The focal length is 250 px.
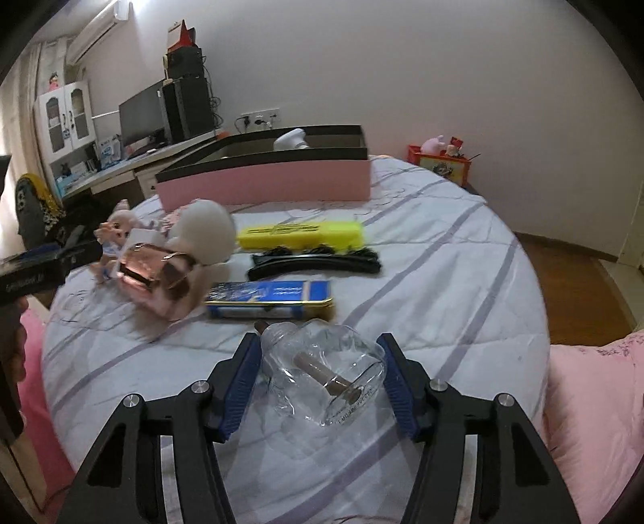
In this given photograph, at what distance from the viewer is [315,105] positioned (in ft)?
3.750

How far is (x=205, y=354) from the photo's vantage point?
0.121 meters

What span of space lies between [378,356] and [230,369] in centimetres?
6.2

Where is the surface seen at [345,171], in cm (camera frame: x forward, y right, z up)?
(23.9, 2.9, 10.8)

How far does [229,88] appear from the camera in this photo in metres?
1.100

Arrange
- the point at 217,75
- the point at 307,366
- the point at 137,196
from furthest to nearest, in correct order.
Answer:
1. the point at 137,196
2. the point at 217,75
3. the point at 307,366

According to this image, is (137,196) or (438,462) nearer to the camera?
(438,462)

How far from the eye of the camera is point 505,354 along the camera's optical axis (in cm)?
10.1

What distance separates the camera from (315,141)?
41.7 centimetres

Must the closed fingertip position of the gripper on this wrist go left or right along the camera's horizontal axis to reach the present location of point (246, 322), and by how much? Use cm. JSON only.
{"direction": "left", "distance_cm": 4.2}

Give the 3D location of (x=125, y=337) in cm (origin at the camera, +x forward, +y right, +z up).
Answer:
(12.8, -13.0, -4.1)

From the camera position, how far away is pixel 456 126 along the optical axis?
106.1 centimetres

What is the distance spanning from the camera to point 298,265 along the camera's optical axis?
0.171 meters

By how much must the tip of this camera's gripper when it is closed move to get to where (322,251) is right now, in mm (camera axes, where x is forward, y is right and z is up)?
(43, 3, 54)

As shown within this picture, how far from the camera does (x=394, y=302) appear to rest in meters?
0.140

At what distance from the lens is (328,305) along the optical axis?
0.134 metres

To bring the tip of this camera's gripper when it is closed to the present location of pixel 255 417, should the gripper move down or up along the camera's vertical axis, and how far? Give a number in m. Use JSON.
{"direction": "down", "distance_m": 0.024}

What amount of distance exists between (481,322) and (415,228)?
107 millimetres

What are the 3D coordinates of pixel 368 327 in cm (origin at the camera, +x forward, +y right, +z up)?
(12.9, 2.8, -2.7)

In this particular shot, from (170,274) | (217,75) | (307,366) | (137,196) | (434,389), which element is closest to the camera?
(434,389)

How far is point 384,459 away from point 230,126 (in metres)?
1.652

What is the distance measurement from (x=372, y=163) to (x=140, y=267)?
0.350 metres

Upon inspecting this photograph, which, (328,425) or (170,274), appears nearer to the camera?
(328,425)

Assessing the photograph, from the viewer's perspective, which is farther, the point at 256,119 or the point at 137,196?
the point at 137,196

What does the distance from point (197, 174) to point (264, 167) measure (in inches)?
3.44

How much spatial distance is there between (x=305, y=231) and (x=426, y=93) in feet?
4.543

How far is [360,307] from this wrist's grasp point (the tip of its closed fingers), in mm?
32
